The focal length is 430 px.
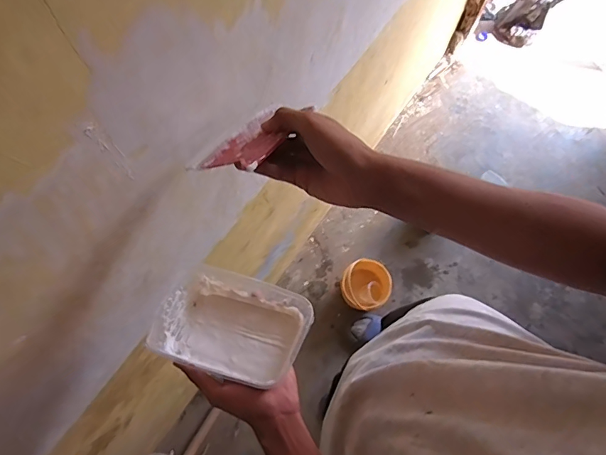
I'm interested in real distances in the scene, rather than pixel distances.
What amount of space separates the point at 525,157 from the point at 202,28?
1.488 m

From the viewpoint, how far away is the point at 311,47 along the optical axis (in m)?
0.630

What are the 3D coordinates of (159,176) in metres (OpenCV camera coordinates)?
(-0.160, -0.057, 0.478)

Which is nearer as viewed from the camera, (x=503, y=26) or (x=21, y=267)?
(x=21, y=267)

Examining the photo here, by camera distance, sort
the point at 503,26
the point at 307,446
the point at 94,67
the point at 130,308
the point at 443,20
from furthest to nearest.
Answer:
1. the point at 503,26
2. the point at 443,20
3. the point at 130,308
4. the point at 307,446
5. the point at 94,67

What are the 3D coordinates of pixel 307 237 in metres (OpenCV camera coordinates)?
(0.018, 0.038, 1.564)

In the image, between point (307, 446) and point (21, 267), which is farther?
point (307, 446)

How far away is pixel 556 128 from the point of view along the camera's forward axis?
160.5 centimetres

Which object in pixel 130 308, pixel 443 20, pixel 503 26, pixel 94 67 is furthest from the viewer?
pixel 503 26

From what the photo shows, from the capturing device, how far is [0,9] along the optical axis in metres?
0.241

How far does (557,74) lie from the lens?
172.3 centimetres

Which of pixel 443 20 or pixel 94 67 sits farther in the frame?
pixel 443 20

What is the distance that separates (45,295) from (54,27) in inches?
10.41

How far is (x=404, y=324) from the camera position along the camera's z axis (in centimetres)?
55.2

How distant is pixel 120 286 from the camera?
0.547m

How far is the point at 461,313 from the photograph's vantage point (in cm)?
52.1

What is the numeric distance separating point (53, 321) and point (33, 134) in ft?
0.796

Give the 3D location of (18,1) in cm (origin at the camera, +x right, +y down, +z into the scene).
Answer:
(-16.3, -12.9, 24.6)

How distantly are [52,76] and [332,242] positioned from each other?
132.9cm

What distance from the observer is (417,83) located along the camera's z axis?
66.96 inches

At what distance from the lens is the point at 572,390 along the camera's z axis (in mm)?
268

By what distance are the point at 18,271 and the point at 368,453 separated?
0.368 m

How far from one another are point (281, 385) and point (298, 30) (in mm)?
445
